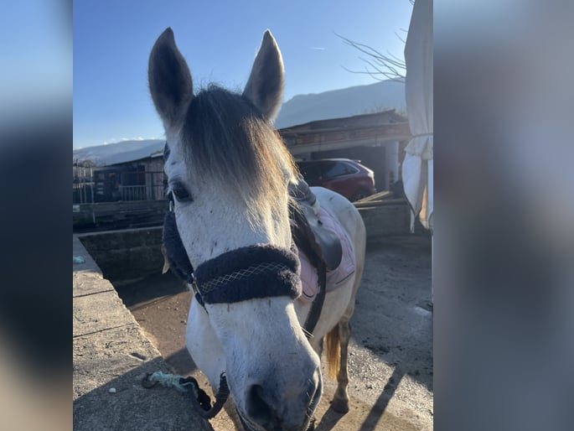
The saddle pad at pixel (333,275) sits 171 cm from the camera.
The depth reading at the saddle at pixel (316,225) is 177 cm.
